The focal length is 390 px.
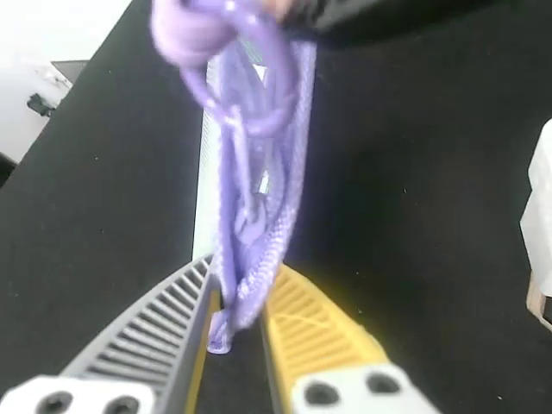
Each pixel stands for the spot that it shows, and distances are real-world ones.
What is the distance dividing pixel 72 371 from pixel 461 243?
0.680ft

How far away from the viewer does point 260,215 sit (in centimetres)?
11.5

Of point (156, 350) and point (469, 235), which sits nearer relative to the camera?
point (156, 350)

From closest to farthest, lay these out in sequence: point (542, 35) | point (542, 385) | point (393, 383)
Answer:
point (393, 383)
point (542, 385)
point (542, 35)

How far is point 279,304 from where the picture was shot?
0.106 meters

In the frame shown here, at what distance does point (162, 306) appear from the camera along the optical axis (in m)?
0.098

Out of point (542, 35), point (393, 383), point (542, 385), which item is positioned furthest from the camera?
point (542, 35)

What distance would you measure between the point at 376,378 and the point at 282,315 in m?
0.030

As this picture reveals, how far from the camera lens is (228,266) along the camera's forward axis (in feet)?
0.376

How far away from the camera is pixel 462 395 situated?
197 millimetres

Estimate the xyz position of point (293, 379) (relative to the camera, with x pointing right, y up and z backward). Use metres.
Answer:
(0.006, -0.036, -0.080)

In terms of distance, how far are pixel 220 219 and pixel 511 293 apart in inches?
6.80

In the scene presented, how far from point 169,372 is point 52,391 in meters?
0.023

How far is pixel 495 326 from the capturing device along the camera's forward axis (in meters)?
0.203

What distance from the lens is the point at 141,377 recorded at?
0.266 feet

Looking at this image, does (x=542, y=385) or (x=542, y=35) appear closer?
(x=542, y=385)

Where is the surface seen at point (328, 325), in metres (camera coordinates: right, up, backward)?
(0.015, -0.030, -0.096)

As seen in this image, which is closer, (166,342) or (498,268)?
(166,342)

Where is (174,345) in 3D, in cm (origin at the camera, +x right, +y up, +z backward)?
(-2.1, -3.3, -9.0)

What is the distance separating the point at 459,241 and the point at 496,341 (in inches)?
2.13

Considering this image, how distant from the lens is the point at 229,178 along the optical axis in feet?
0.382

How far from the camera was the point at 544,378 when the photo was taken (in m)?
0.186

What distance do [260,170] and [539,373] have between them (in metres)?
0.178
